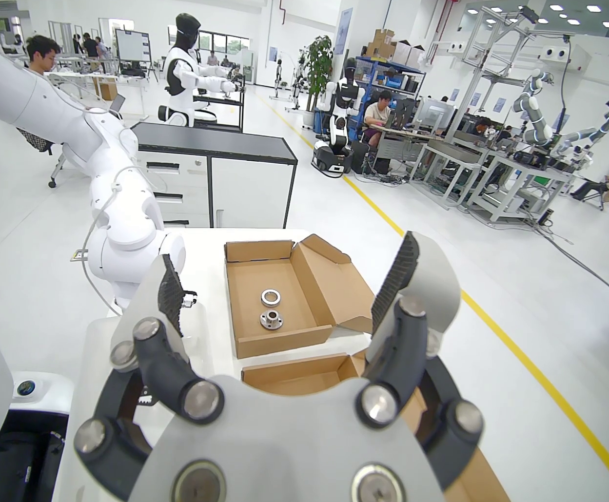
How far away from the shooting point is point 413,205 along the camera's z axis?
3.267 meters

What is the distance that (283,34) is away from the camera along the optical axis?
17.518 ft

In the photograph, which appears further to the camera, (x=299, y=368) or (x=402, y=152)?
(x=402, y=152)

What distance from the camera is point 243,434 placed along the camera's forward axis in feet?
0.175

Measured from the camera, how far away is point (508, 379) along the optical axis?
4.677 feet

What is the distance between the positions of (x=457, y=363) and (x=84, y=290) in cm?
233.6

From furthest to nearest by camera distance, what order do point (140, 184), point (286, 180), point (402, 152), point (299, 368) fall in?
1. point (402, 152)
2. point (286, 180)
3. point (299, 368)
4. point (140, 184)

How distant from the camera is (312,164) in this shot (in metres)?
3.675

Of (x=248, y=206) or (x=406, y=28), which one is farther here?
(x=406, y=28)

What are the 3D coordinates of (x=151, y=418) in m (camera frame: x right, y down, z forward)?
(-0.258, 0.283, 0.378)

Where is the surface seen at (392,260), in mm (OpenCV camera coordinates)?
(764, 86, 2134)

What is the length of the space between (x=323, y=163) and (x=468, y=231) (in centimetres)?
217.1

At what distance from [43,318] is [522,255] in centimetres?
440.2

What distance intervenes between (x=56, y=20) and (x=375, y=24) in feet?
21.400

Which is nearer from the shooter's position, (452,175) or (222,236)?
(222,236)

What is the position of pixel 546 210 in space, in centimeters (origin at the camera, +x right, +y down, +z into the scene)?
(387.9, -64.2, 366.3)

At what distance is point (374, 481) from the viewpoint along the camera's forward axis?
0.160ft

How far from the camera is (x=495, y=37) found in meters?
2.969

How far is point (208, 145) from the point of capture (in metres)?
0.949

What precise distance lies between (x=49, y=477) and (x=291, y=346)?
0.635 m

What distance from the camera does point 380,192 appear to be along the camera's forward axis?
11.187 ft

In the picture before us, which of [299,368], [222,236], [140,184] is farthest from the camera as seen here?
[222,236]

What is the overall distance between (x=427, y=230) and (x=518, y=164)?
65.52 inches
